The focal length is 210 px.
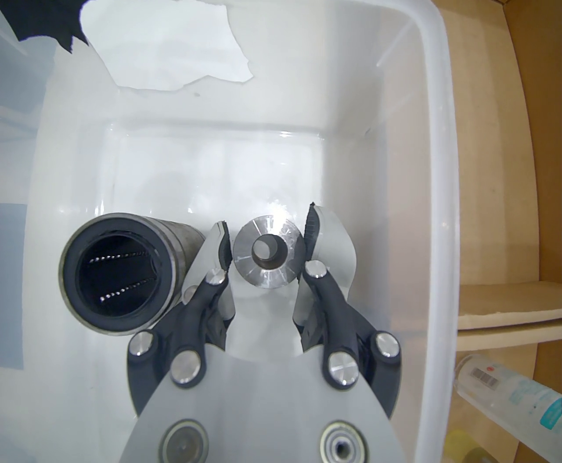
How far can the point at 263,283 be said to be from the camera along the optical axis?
106 mm

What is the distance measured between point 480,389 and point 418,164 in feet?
0.616

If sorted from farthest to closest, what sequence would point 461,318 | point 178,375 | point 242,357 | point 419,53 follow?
point 242,357
point 461,318
point 419,53
point 178,375

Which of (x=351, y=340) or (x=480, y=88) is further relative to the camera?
(x=480, y=88)

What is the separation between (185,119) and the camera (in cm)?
15.6

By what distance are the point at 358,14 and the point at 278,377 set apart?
13.1cm

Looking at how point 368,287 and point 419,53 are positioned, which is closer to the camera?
point 419,53

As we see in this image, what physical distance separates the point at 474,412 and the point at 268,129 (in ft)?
1.002

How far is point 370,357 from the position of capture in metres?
0.065

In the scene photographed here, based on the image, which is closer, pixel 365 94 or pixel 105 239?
pixel 105 239

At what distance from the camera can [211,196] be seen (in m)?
0.159

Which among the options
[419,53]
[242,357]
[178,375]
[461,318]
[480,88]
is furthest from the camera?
[480,88]

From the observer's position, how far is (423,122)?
0.238 ft

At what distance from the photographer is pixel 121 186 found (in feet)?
0.508

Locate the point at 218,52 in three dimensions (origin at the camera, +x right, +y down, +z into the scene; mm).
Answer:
(-27, -83, 99)

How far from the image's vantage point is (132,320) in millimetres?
85

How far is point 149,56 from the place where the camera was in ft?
0.332

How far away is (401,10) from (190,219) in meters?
0.162

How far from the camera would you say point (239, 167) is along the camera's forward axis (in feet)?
0.532

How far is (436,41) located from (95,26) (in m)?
0.141

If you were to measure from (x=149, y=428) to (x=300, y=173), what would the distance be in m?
0.156

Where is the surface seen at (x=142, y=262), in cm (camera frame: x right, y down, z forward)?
(-7.8, 2.4, 12.3)

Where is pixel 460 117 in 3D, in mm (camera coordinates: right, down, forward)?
(167, -94, 175)
